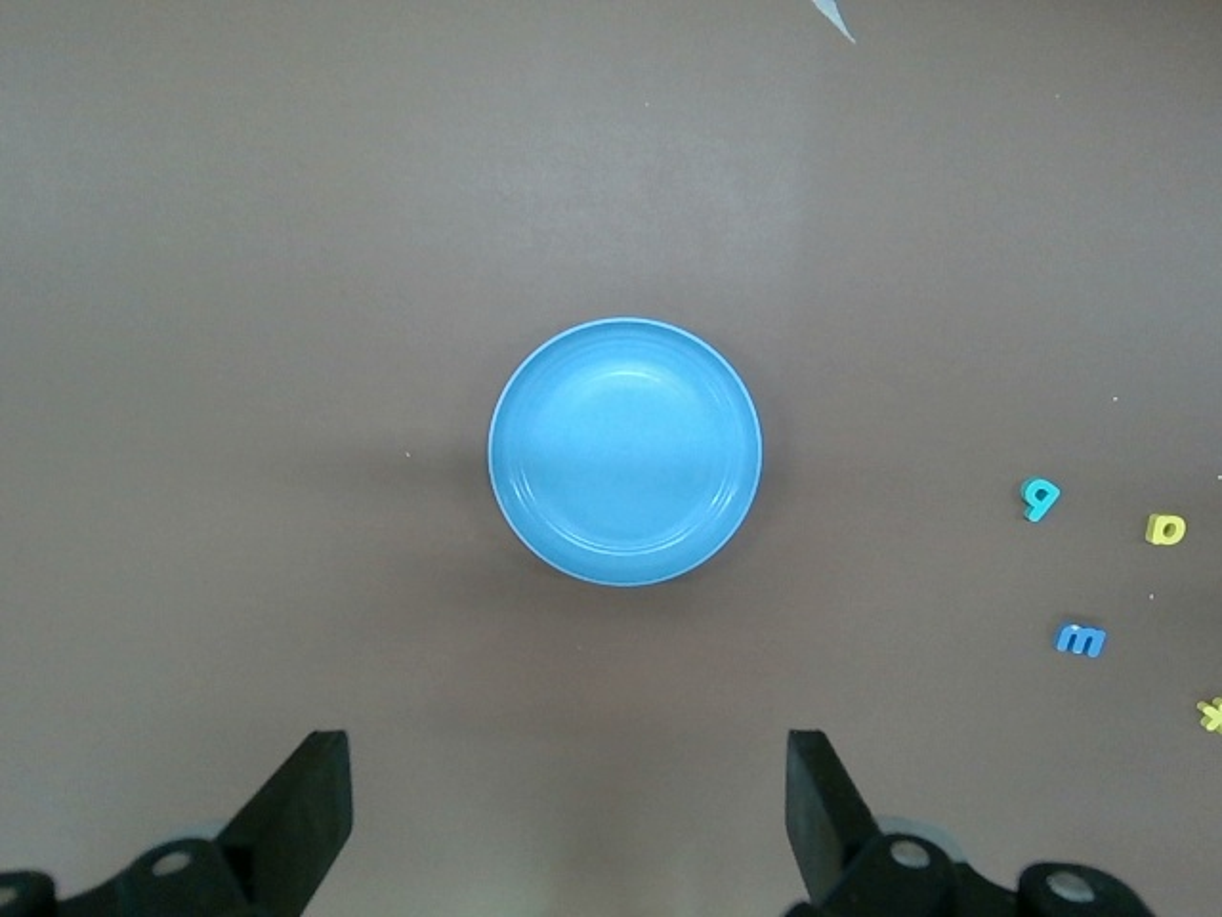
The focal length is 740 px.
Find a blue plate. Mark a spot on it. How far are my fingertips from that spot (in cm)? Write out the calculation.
Where the fingertips would meet: at (570, 746), depth: about 16.4 cm
Blue plate: at (625, 444), depth: about 55.3 cm
Ahead = object depth - fingertip depth = 55.3 - 16.4 = 38.9 cm
Right of the fingertips: about 1.7 cm
Down from the fingertips: about -7.9 cm
Straight-line distance = sqrt(ahead^2 + right^2 + down^2) = sqrt(38.9^2 + 1.7^2 + (-7.9)^2) = 39.7 cm
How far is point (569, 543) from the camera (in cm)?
55.8
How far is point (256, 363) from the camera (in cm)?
54.1
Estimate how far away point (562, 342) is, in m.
0.522
